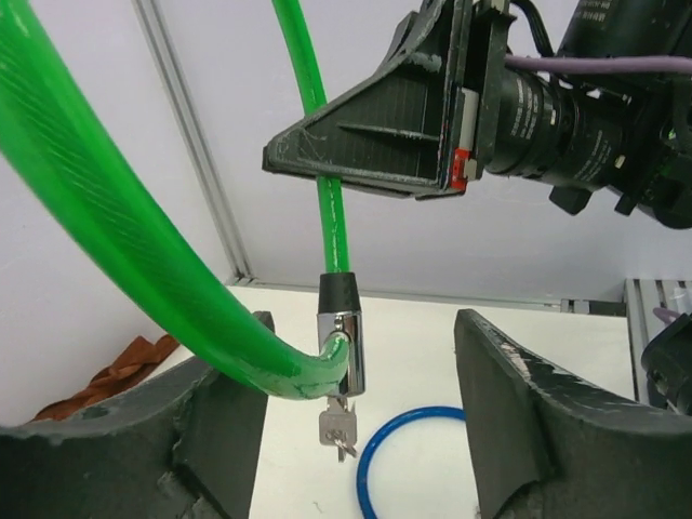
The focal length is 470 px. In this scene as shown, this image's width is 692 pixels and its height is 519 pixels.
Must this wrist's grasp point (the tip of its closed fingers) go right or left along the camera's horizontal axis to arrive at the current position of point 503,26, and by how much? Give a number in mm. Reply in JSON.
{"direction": "right", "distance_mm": 69}

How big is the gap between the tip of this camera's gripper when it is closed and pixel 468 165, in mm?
108

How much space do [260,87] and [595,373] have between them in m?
0.655

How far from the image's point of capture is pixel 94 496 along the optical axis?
5.7 centimetres

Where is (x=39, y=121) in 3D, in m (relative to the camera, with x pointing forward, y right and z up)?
(0.055, -0.035, 0.016)

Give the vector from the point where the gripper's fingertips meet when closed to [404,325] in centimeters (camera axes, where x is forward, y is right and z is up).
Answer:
(57.1, 8.5, -8.4)

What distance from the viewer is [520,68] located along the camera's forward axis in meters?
0.236

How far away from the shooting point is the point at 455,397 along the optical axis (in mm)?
576

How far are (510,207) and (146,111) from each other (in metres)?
0.612

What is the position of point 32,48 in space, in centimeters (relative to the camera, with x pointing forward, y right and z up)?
(5.4, -3.5, 2.4)

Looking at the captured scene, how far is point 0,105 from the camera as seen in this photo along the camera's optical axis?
0.175 feet

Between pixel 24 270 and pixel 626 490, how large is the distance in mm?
742

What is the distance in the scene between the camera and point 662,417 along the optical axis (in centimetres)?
6.4

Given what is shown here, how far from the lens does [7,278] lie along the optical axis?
0.618 meters

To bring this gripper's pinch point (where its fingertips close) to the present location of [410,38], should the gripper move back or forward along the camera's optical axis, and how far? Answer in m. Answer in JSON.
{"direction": "forward", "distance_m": 0.078}

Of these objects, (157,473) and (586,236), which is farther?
(586,236)

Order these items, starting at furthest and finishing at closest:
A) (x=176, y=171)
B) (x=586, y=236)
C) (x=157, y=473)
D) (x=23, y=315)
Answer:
(x=176, y=171), (x=586, y=236), (x=23, y=315), (x=157, y=473)

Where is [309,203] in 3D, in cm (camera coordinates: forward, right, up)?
(86.0, -6.5, 10.2)

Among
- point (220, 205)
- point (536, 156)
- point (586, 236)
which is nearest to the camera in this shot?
point (536, 156)

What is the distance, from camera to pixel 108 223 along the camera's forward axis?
0.063m

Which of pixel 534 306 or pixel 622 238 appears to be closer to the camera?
pixel 622 238

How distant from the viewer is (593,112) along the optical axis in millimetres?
249

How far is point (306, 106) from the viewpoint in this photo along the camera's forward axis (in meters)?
0.225

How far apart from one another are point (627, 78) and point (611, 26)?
28 mm

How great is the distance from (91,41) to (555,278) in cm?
79.7

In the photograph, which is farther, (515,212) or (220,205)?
(220,205)

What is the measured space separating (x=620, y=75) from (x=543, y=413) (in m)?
0.233
